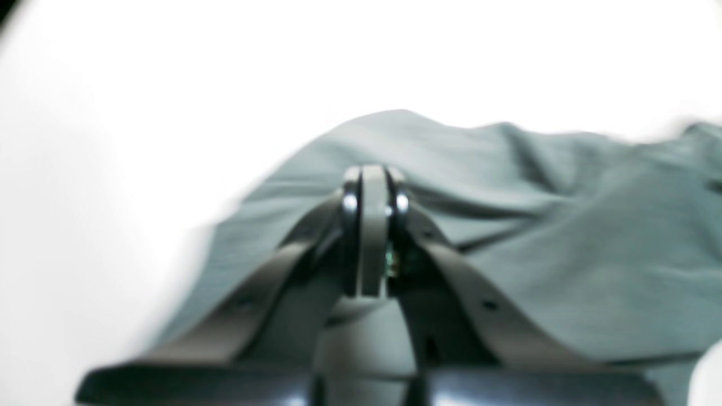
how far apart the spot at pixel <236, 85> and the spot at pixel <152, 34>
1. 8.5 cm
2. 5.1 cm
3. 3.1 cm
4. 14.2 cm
1
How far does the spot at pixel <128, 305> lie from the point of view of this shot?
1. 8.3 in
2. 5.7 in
1
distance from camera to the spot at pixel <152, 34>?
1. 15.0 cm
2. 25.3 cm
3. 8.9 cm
2
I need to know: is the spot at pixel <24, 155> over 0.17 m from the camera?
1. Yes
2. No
1
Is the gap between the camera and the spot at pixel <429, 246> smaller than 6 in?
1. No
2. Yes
2
